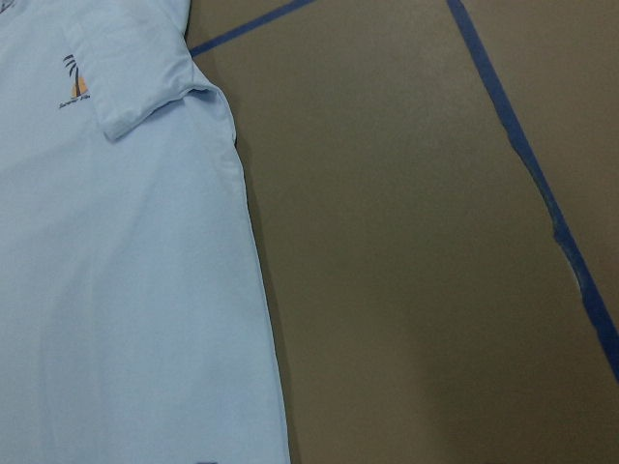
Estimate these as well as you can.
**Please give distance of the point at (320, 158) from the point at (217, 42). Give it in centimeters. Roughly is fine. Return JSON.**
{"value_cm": 16}

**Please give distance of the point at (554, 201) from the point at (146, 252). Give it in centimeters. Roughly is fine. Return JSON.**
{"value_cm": 29}

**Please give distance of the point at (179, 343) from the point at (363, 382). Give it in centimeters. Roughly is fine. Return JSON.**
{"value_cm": 14}

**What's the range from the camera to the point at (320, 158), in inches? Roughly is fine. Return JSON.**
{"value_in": 13}

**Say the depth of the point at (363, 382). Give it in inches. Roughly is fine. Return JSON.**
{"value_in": 11}

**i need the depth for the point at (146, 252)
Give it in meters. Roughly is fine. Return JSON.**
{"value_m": 0.36}

